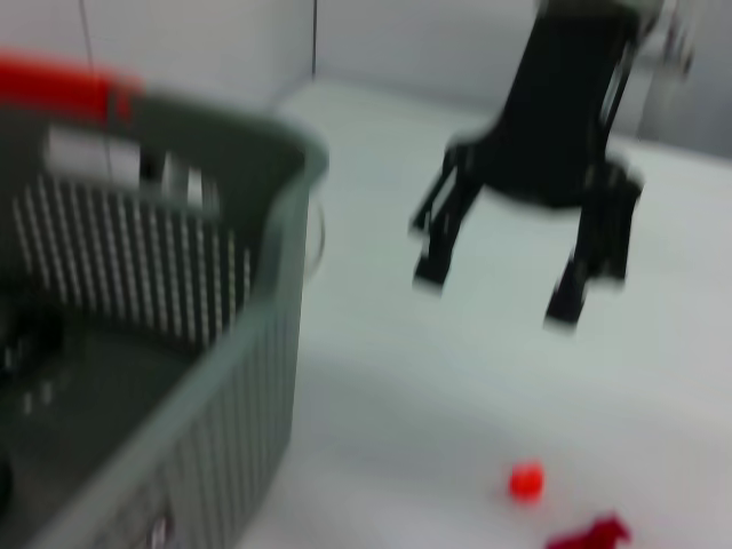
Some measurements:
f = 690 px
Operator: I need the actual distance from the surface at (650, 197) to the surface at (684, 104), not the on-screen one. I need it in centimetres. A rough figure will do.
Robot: 22
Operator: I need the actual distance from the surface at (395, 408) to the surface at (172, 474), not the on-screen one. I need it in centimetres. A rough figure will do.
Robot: 20
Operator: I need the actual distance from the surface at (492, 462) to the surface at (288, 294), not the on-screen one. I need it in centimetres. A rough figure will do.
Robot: 17
